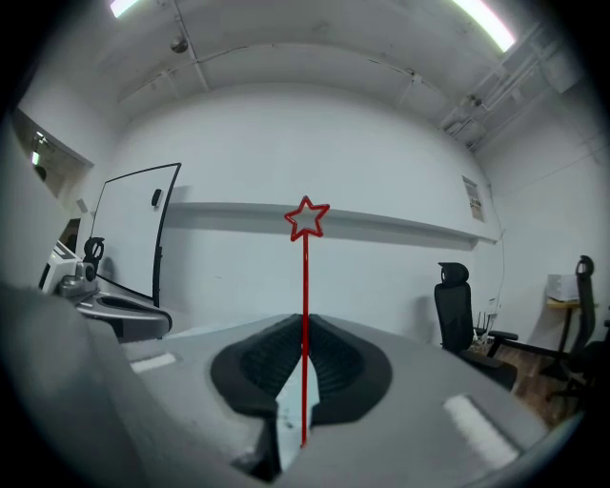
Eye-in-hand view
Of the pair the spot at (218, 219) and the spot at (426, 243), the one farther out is the spot at (426, 243).
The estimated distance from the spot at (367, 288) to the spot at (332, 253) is 38 centimetres.
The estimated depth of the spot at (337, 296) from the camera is 97 centimetres.
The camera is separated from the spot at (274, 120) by 99 centimetres.
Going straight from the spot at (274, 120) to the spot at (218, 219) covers 94 centimetres.
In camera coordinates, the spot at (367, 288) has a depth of 100 centimetres.
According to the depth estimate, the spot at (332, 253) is 101 centimetres from the camera.
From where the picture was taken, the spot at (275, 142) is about 95 centimetres away.
